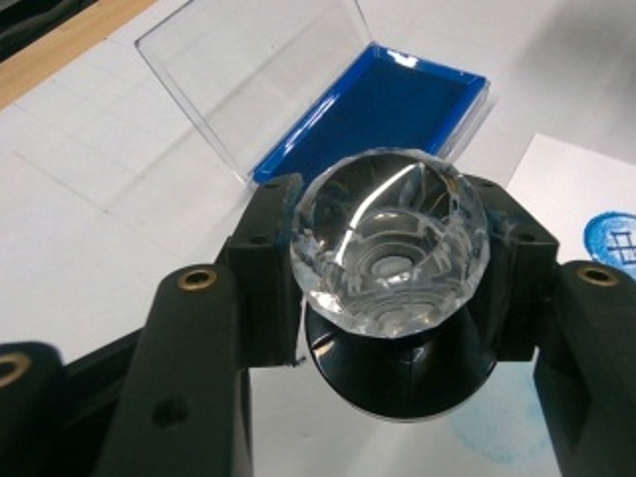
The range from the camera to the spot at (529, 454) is 6.4in.
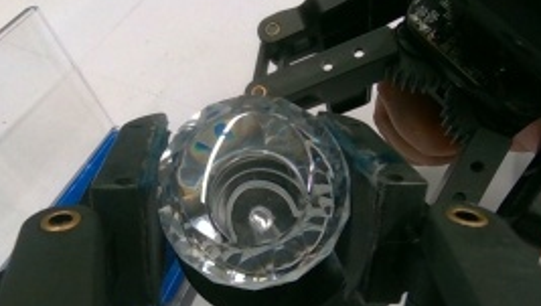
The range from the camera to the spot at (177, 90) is 12.4in.
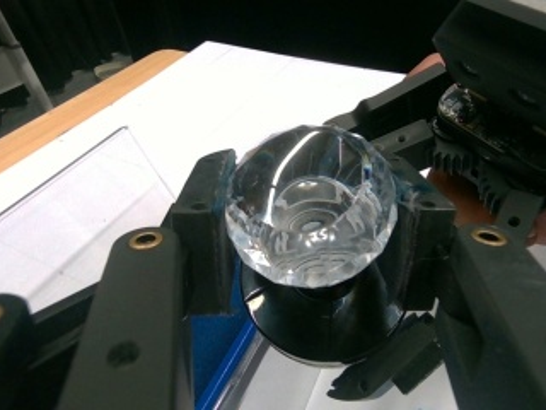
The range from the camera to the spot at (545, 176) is 4.4in.
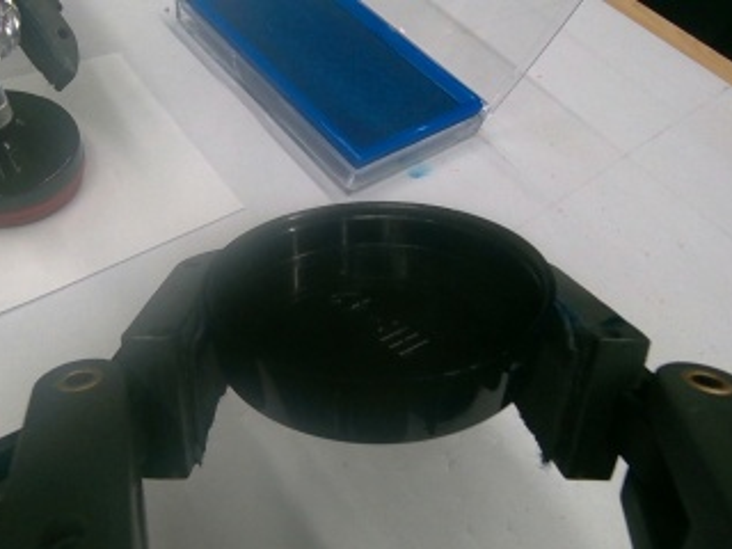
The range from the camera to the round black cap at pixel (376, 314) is 4.2in.
